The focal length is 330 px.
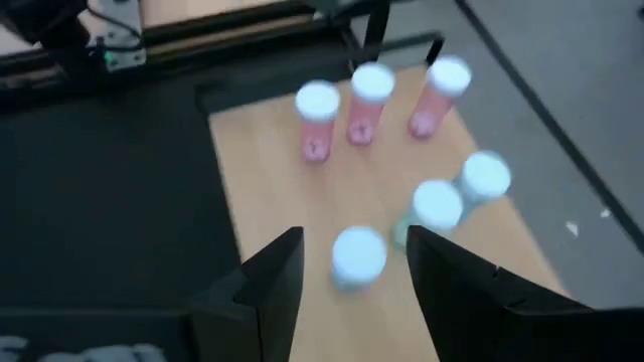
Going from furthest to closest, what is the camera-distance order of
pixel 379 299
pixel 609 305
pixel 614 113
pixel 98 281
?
pixel 614 113 → pixel 609 305 → pixel 98 281 → pixel 379 299

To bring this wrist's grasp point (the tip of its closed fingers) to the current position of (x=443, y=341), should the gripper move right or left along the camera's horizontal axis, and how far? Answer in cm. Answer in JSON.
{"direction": "right", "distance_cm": 1.9}

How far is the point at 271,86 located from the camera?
0.46 m

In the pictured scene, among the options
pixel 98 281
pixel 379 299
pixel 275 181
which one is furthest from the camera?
pixel 98 281

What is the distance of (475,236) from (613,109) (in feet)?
6.17

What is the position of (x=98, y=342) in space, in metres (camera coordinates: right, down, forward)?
(-0.025, 0.018, 0.035)

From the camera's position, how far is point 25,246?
0.35 meters

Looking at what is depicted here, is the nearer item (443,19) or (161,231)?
(161,231)

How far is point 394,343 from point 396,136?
0.494ft

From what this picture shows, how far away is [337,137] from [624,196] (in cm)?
165.6

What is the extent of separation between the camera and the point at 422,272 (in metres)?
0.09

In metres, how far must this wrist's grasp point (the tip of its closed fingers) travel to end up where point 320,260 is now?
0.11

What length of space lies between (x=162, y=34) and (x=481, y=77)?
1.56 meters

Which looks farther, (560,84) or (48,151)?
(560,84)

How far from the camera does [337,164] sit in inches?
9.76

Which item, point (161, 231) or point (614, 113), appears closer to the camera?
point (161, 231)

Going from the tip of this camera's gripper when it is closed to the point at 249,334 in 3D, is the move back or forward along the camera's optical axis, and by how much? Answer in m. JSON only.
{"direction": "back", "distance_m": 0.056}

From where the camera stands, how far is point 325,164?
0.25 metres

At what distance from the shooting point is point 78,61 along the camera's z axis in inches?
16.15

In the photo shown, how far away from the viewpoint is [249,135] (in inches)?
9.99

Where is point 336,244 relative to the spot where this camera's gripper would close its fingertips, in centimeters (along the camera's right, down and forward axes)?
(-0.4, 1.3, 5.7)

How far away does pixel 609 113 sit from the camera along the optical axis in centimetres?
153.8

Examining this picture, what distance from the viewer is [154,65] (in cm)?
44.5

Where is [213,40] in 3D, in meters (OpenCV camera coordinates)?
(-0.159, -0.207, 0.469)

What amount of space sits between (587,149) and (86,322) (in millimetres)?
1863

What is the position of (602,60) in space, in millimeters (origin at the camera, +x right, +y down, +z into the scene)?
(1454, -639, 1683)

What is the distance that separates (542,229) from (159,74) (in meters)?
1.41
